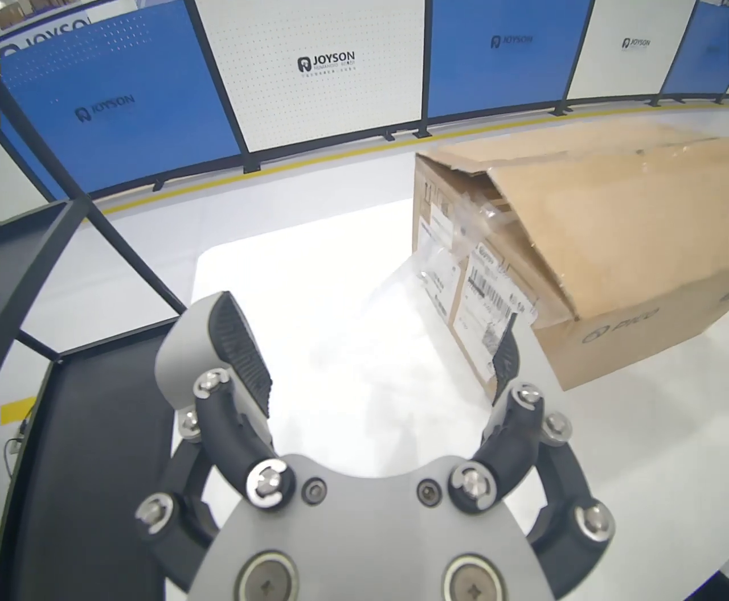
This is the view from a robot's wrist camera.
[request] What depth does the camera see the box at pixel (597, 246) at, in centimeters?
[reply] 17.3 centimeters
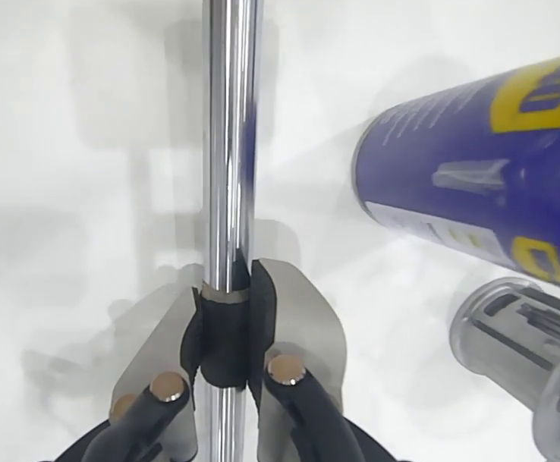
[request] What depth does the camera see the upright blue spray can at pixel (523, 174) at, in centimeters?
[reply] 7.1 centimeters
